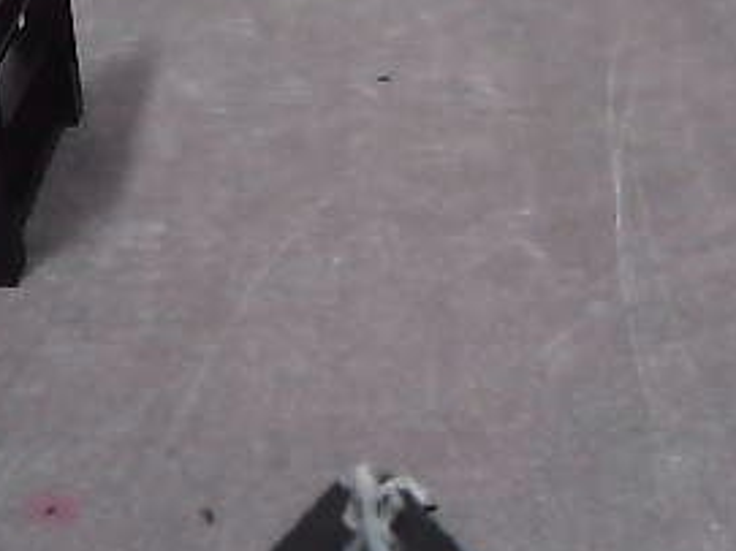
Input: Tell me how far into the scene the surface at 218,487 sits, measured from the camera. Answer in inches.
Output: 11.8 inches
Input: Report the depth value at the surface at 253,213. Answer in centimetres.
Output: 40.8 centimetres
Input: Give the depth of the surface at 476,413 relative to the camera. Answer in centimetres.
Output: 32.7 centimetres
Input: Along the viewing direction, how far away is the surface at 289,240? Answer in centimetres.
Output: 39.6 centimetres
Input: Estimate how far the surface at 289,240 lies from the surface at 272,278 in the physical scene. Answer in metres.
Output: 0.023 metres
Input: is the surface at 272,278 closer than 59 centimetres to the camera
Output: yes
